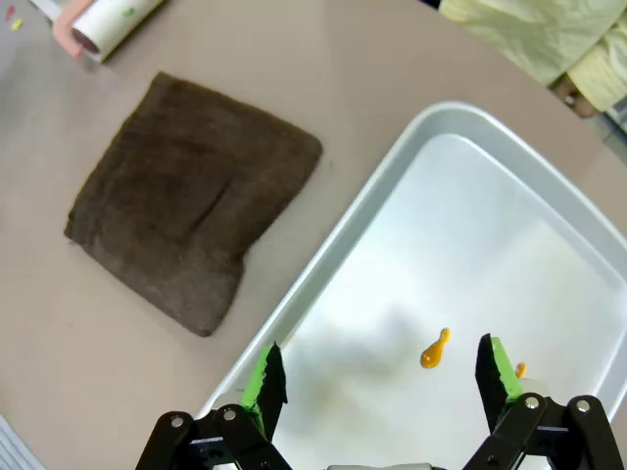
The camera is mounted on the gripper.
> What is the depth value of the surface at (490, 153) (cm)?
Its depth is about 25.6 centimetres.
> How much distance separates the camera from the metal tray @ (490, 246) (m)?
Roughly 0.247 metres.
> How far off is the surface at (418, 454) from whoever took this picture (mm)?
I'd say 223 millimetres.
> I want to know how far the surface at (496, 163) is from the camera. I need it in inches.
The camera is 10.1 inches from the surface at (496, 163).
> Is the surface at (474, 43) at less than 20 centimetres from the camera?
Nope.
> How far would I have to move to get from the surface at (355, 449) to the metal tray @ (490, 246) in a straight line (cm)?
Close to 18.0 centimetres.
